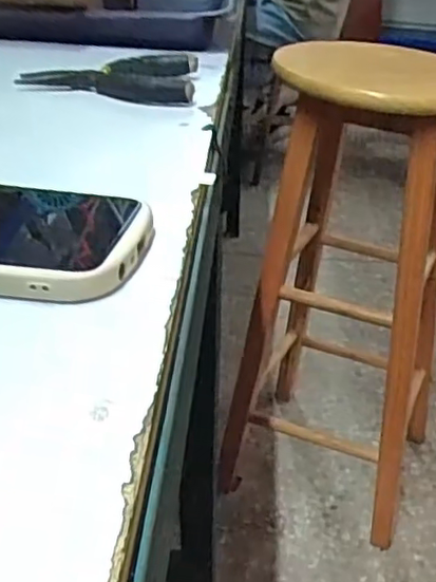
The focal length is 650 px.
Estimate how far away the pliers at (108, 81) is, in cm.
49.0
